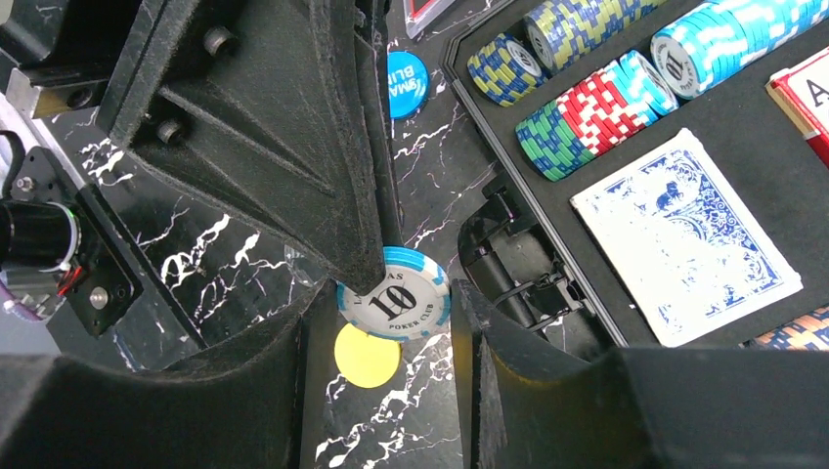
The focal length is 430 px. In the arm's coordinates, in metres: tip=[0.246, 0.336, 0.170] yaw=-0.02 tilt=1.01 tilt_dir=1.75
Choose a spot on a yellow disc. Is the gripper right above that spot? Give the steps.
Yellow disc: at (367, 354)
Spot straight below the gripper: (392, 288)
Error right in the image ≈ -0.075 m
Error up in the image ≈ -0.049 m
Image right, in the arm's axes = (cos(yaw), sin(yaw)) = (cos(-0.02), sin(-0.02)) = (1.000, -0.020)
Image up, in the arm's axes = (-sin(yaw), cos(yaw)) = (0.020, 1.000)
Move = error right × image right + error up × image up = -0.075 × (1.000, -0.020) + (-0.049) × (0.020, 1.000) = (-0.076, -0.048) m
New position = tip + move = (0.246, 0.336) + (-0.076, -0.048) = (0.170, 0.288) m
Length of the move = √((-0.076)² + (-0.048)²) = 0.090 m
Lined up (within 0.02 m)? 0.090 ≥ 0.02, so no
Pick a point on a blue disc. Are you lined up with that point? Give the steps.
Blue disc: at (407, 68)
Spot straight below the gripper: (392, 288)
Error right in the image ≈ -0.039 m (as if seen from straight overhead; perspective puts the point's pixel right of the landing spot)
Error up in the image ≈ 0.158 m
Image right, in the arm's axes = (cos(yaw), sin(yaw)) = (cos(-0.02), sin(-0.02)) = (1.000, -0.020)
Image up, in the arm's axes = (-sin(yaw), cos(yaw)) = (0.020, 1.000)
Move = error right × image right + error up × image up = -0.039 × (1.000, -0.020) + 0.158 × (0.020, 1.000) = (-0.036, 0.159) m
New position = tip + move = (0.246, 0.336) + (-0.036, 0.159) = (0.210, 0.495) m
Length of the move = √((-0.036)² + 0.159²) = 0.163 m
Lined up (within 0.02 m)? 0.163 ≥ 0.02, so no
